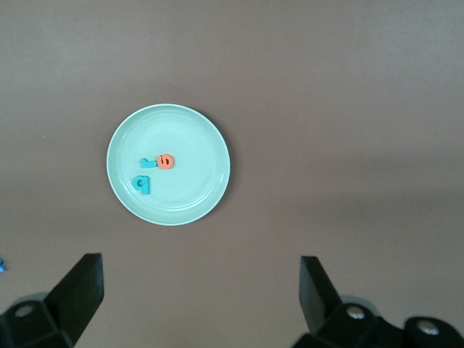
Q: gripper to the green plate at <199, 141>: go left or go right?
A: left
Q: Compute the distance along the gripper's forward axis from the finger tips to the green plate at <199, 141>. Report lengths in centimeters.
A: 39
